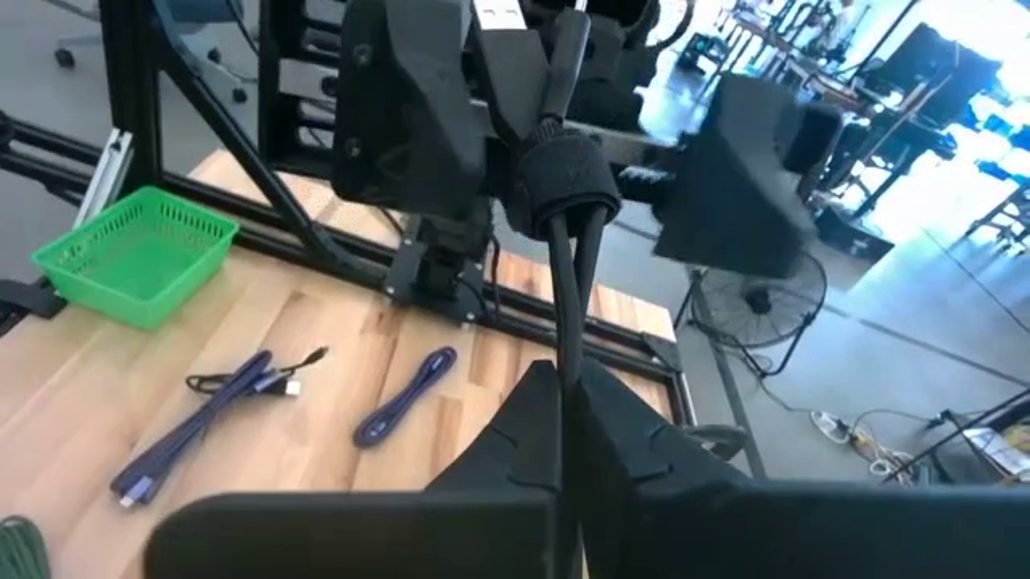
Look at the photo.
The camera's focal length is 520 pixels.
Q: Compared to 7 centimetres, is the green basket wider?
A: yes
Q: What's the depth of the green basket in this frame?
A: It's 56.1 centimetres away.
